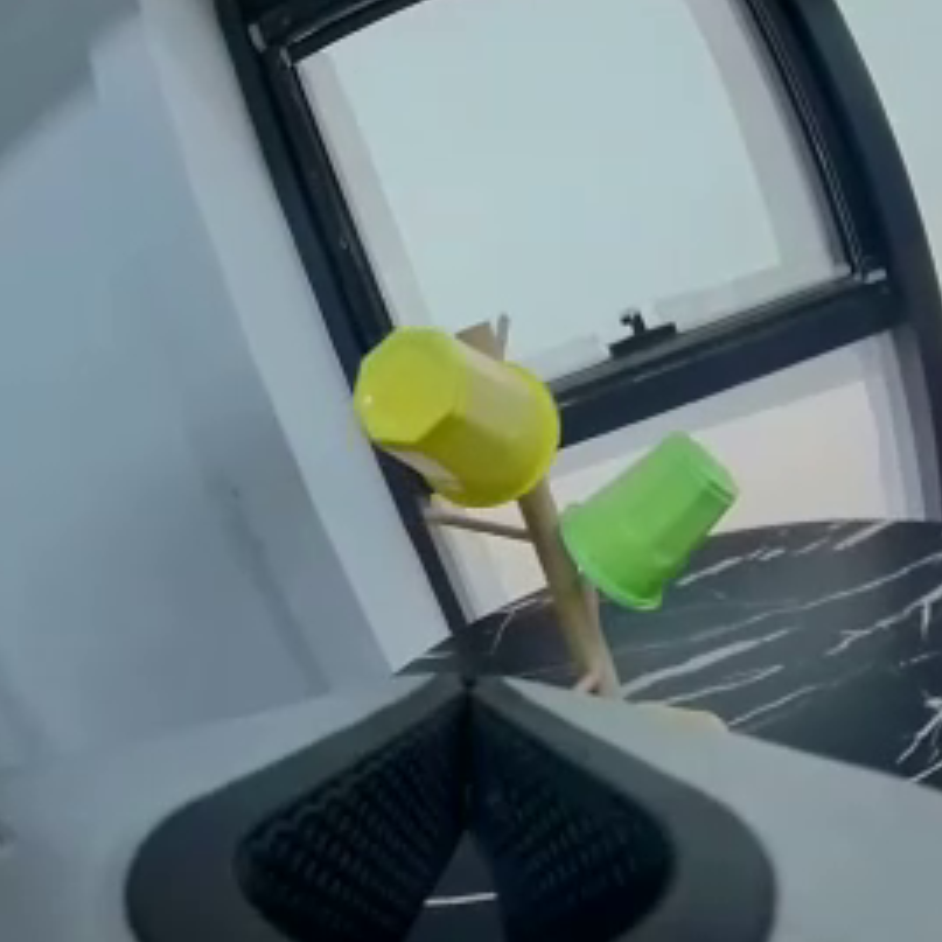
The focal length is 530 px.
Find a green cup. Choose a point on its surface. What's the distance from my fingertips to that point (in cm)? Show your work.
Where the fingertips would meet: pixel (439, 659), depth ≈ 10.7 cm
Green cup: pixel (649, 520), depth ≈ 25.1 cm
Ahead = object depth - fingertip depth = 25.1 - 10.7 = 14.4 cm
Right of the fingertips ≈ 9.5 cm
Down from the fingertips ≈ 0.1 cm
Straight-line distance = sqrt(ahead^2 + right^2 + down^2) = sqrt(14.4^2 + 9.5^2 + 0.1^2) = 17.3 cm
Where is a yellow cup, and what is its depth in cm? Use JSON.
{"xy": [460, 414], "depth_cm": 18.6}
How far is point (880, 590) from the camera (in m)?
0.400
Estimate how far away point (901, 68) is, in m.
0.713
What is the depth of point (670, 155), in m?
0.822
